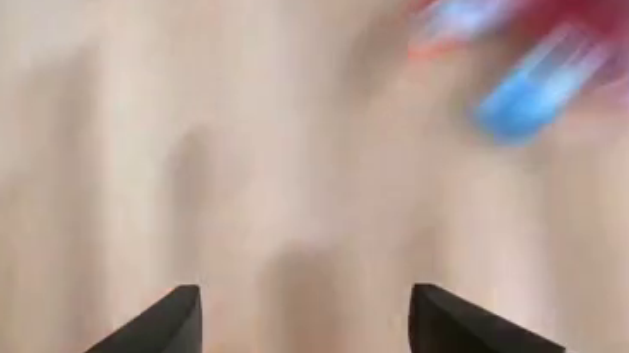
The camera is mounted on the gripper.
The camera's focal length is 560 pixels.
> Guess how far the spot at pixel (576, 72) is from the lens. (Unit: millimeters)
The camera is separated from the spot at pixel (576, 72) by 318 mm.
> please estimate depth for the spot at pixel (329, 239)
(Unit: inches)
Seen from the camera, the spot at pixel (329, 239) lies at a depth of 11.5 in.
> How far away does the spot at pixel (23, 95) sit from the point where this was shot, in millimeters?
The spot at pixel (23, 95) sits 297 mm from the camera.
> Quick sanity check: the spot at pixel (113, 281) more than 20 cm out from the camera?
Yes.
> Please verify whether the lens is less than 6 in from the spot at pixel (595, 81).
No.
